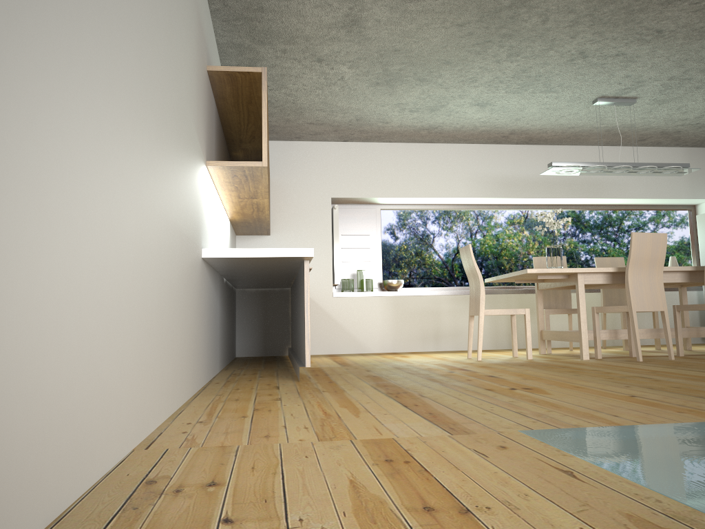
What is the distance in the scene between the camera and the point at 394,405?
2608mm

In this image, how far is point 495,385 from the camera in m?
3.30

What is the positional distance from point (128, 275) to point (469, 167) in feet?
19.7

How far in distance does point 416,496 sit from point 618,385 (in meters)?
2.29

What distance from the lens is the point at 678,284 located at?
5597 millimetres

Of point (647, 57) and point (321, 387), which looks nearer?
point (321, 387)

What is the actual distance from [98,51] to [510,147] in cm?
650

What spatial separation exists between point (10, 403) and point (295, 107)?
5249 mm

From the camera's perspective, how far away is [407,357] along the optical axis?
6.00m

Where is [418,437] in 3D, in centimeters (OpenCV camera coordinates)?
(20, 59, 189)

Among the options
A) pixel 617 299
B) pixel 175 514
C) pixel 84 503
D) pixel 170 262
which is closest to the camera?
pixel 175 514

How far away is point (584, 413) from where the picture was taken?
89.5 inches

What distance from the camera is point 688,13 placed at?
14.0 feet

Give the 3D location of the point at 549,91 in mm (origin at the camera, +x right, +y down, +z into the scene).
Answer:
(1839, -1442, 5708)

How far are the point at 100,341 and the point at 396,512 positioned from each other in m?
0.80

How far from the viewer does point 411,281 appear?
7484 mm

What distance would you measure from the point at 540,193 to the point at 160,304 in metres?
6.00

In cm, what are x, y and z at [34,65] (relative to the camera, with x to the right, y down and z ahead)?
(-56, -32, 107)

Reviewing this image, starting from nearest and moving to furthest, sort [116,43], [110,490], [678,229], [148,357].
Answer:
[110,490], [116,43], [148,357], [678,229]

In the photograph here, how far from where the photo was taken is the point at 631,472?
141cm

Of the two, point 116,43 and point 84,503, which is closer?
point 84,503

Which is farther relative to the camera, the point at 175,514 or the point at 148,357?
the point at 148,357

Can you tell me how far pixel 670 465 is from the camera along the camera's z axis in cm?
146
